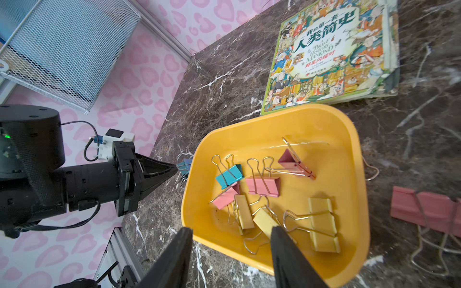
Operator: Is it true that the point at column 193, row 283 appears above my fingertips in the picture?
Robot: No.
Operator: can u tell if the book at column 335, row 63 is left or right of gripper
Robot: Right.
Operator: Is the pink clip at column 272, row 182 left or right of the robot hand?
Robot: Right.
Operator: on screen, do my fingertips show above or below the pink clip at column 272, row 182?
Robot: Below.
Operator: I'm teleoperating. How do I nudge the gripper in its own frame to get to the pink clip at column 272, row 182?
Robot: 0.061 m right; 0.059 m down; 0.120 m forward.
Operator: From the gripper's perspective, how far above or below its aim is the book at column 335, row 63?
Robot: 0.082 m up.
